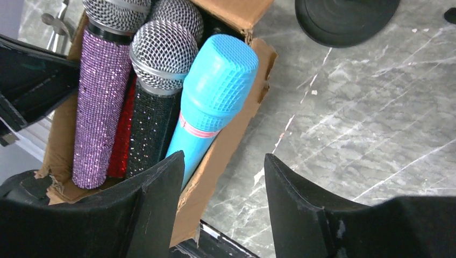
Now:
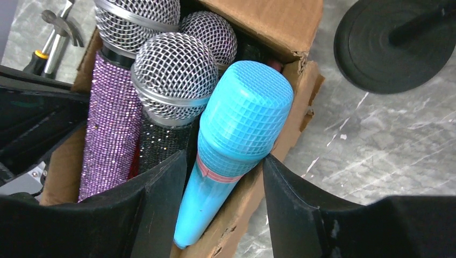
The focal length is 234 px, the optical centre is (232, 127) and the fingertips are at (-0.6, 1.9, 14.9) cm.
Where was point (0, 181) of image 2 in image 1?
[17, 126]
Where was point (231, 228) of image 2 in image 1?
[200, 172]
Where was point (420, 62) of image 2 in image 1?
[370, 10]
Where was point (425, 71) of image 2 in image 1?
[377, 19]
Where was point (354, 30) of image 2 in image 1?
out of view
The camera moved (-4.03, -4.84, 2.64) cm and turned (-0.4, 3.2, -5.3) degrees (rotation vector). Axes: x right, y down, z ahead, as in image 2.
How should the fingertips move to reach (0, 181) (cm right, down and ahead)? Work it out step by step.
In image 1: (17, 126)
Lens distortion: small
Corrected for the turn = (17, 126) rotated by (0.4, -3.2, 5.3) degrees = (-7, 103)
Disparity in y = 103 - 181 = -78 px
Pixels from centre = 103 - 127 = -24 px
Depth = (focal length * move down - pixels from centre * move ahead) / disparity = (234 * (-4.84) - (-24) * 2.64) / (-78) = (-1132.56 - (-63.36)) / (-78) = -1069.2 / (-78) = 13.7 cm
Right of the camera = (x - centre x) * depth / focal length = (0 - 232) * 13.7 / 234 = -13.6 cm
Down from the camera = (y - centre y) * depth / focal length = (181 - 127) * 13.7 / 234 = 3.2 cm
Offset = (right, down, depth) - fingertips = (-13.6, 3.2, 13.7) - (-0.6, 1.9, 14.9) = (-13.0, 1.3, -1.2) cm
Would the fingertips close on that exact spot? no
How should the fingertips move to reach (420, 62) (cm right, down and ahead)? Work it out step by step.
In image 1: (370, 10)
Lens distortion: small
Corrected for the turn = (370, 10) rotated by (0.4, -3.2, 5.3) degrees = (363, 24)
Disparity in x = 363 - 420 = -57 px
Pixels from centre = 363 - 232 = 131 px
Depth = (focal length * move right - pixels from centre * move ahead) / disparity = (234 * (-4.03) - 131 * 2.64) / (-57) = (-943.02 - 345.84) / (-57) = -1288.86 / (-57) = 22.6 cm
Right of the camera ~ 18.5 cm
Down from the camera ~ -6.5 cm
Offset = (right, down, depth) - fingertips = (18.5, -6.5, 22.6) - (-0.6, 1.9, 14.9) = (19.1, -8.4, 7.7) cm
Would the fingertips close on that exact spot? no
